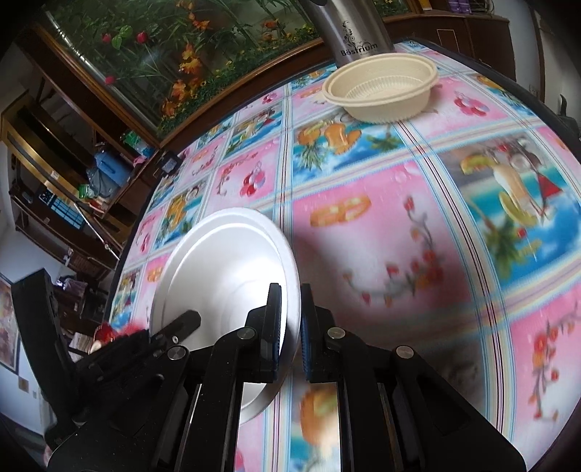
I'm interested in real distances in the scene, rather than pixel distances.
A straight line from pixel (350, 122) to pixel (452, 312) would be 8.8 inches long.
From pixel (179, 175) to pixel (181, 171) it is 0.6 inches.
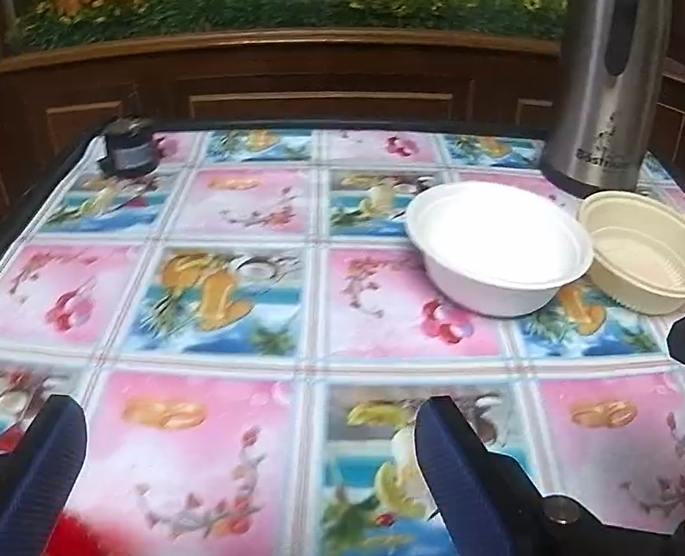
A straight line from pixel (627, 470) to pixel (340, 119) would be 20.3 inches long.
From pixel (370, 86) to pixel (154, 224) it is 35.1 inches.
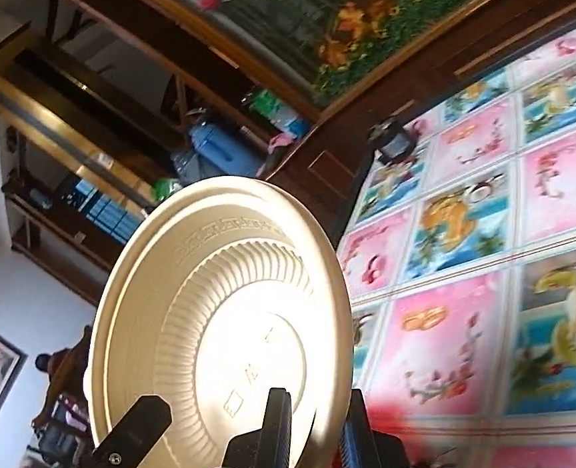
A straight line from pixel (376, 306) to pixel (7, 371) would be 190.5 inches long.
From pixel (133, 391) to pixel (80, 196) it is 182.6 inches.
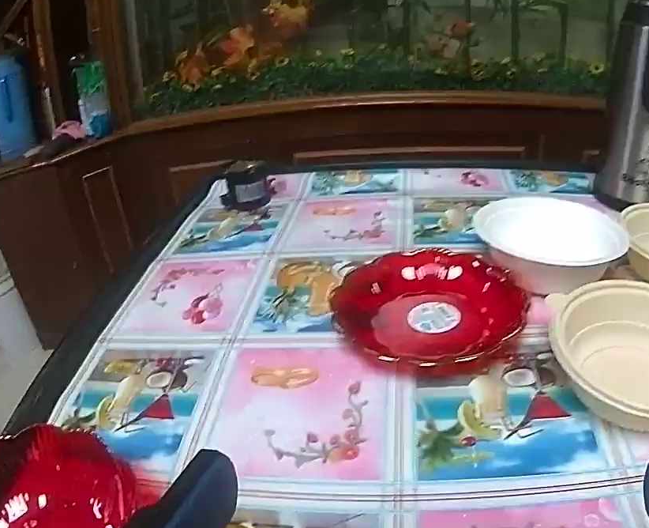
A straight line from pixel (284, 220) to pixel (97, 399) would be 12.4 inches long.
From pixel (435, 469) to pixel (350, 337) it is 4.7 inches.
